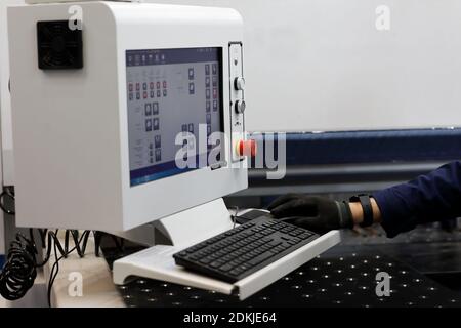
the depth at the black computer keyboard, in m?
approx. 2.55 m
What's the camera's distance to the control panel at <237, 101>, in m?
approx. 2.89 m
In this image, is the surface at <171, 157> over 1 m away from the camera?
yep
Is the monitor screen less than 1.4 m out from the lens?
nope
